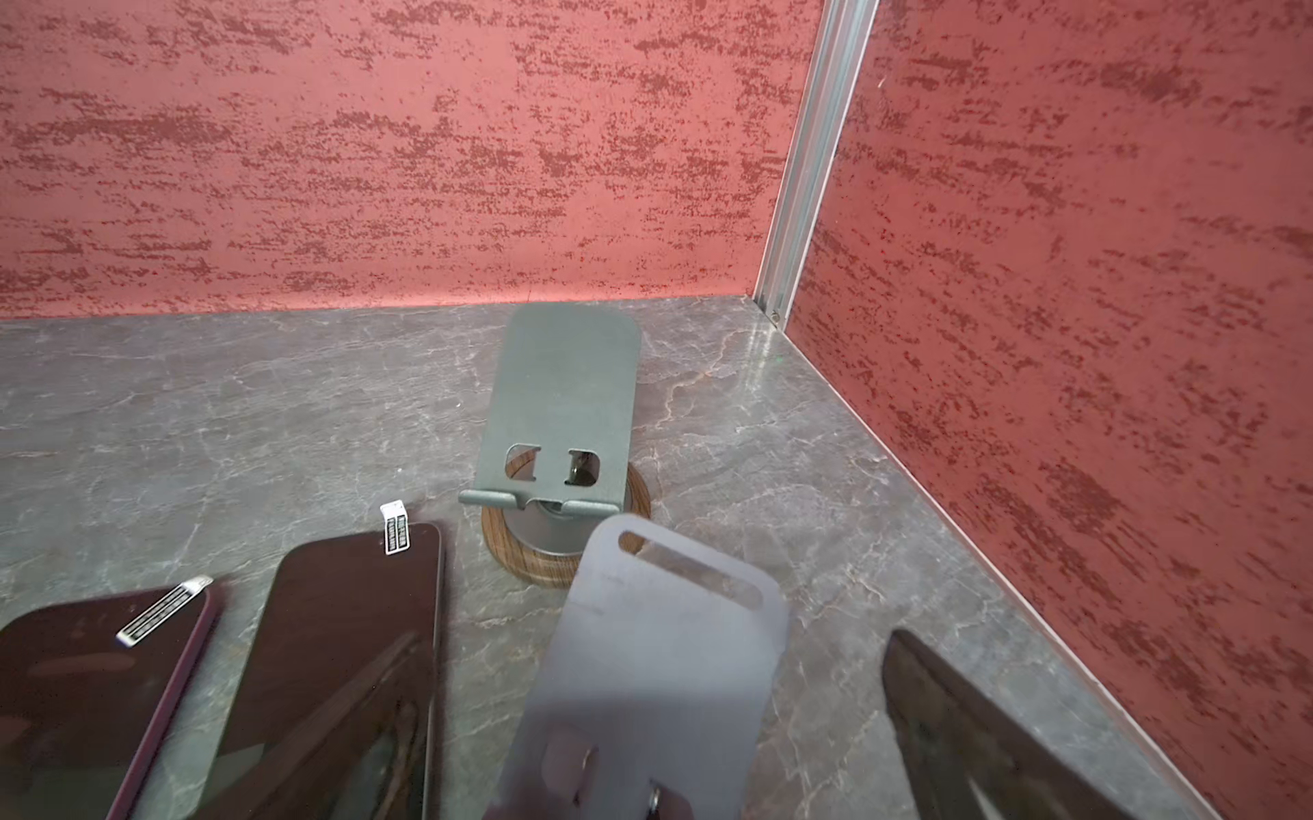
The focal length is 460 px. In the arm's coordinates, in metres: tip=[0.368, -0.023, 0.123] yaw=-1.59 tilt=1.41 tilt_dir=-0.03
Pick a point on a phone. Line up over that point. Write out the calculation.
Phone: pixel (125, 687)
Spot straight below the gripper: (632, 743)
Offset right in the picture ≈ -0.187 m
Offset up in the picture ≈ 0.034 m
Picture right, in the arm's axes = (cos(yaw), sin(yaw)) = (cos(-1.59), sin(-1.59)) = (-0.019, -1.000)
Picture up, in the arm's axes = (-sin(yaw), cos(yaw)) = (1.000, -0.019)
Move = offset right · picture right + offset up · picture up = -0.187 · (-0.019, -1.000) + 0.034 · (1.000, -0.019) = (0.038, 0.186) m
Goal = tip + move = (0.368, -0.023) + (0.038, 0.186) = (0.406, 0.163) m
Length of the move = √(0.038² + 0.186²) = 0.190 m
Lined up to begin with (within 0.02 m)? 0.190 ≥ 0.02, so no
